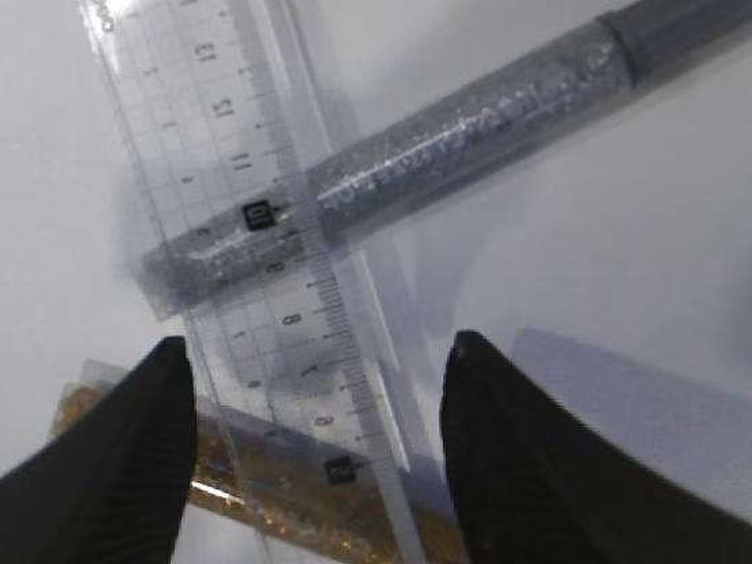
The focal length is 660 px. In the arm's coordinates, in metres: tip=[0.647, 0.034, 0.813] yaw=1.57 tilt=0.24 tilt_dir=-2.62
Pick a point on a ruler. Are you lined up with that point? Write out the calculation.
Ruler: pixel (180, 0)
Going straight down, the gripper lands at: (321, 327)
Gap right in the picture ≈ -0.027 m
Gap up in the picture ≈ 0.063 m
Picture right, in the arm's axes = (cos(yaw), sin(yaw)) = (cos(1.57), sin(1.57)) = (0.001, 1.000)
Picture up, in the arm's axes = (-sin(yaw), cos(yaw)) = (-1.000, 0.001)
Move = gap right · picture right + gap up · picture up = -0.027 · (0.001, 1.000) + 0.063 · (-1.000, 0.001) = (-0.063, -0.027) m
New position = tip + move = (0.647, 0.034) + (-0.063, -0.027) = (0.584, 0.007) m
Distance to move = √((-0.063)² + (-0.027)²) = 0.069 m
Lined up (within 0.02 m)? 0.069 ≥ 0.02, so no
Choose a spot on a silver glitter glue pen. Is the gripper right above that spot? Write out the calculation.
Silver glitter glue pen: pixel (503, 113)
Going straight down, the gripper lands at: (321, 327)
Gap right in the picture ≈ 0.031 m
Gap up in the picture ≈ 0.043 m
Picture right, in the arm's axes = (cos(yaw), sin(yaw)) = (cos(1.57), sin(1.57)) = (0.001, 1.000)
Picture up, in the arm's axes = (-sin(yaw), cos(yaw)) = (-1.000, 0.001)
Move = gap right · picture right + gap up · picture up = 0.031 · (0.001, 1.000) + 0.043 · (-1.000, 0.001) = (-0.043, 0.031) m
New position = tip + move = (0.647, 0.034) + (-0.043, 0.031) = (0.604, 0.065) m
Distance to move = √((-0.043)² + 0.031²) = 0.053 m
Lined up (within 0.02 m)? 0.053 ≥ 0.02, so no
